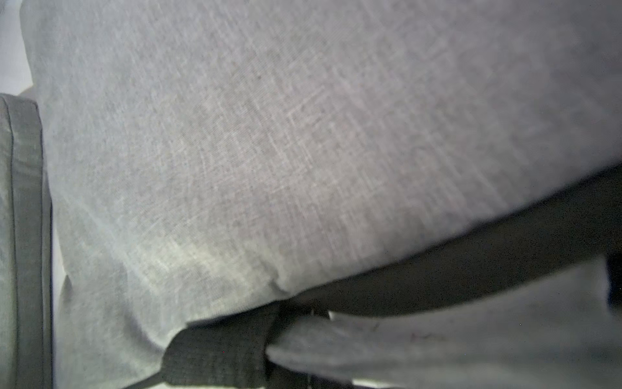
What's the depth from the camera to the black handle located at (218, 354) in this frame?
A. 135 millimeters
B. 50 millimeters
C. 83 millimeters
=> C
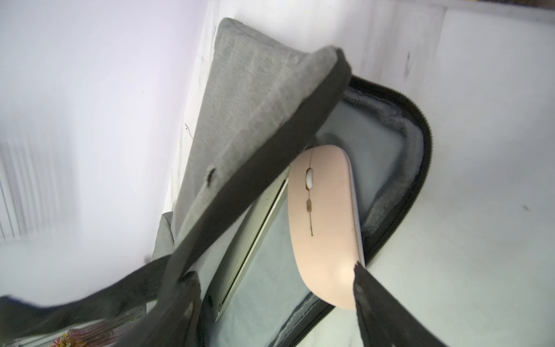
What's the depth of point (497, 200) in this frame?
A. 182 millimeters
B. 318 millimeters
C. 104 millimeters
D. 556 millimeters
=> C
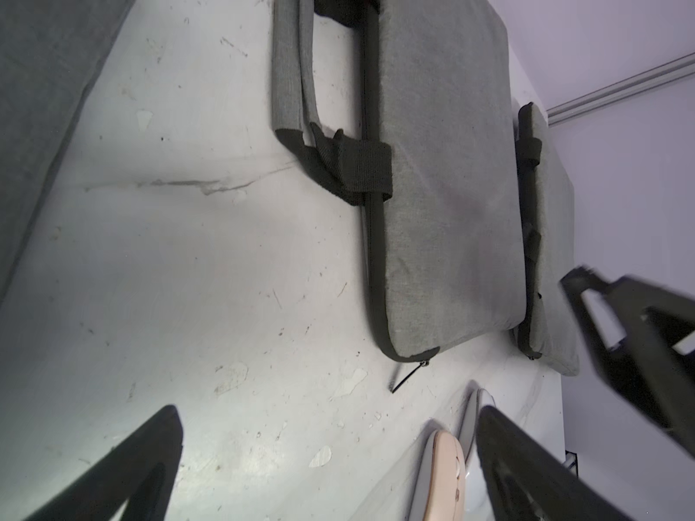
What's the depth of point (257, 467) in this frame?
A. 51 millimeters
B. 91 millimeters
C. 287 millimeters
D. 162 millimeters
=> D
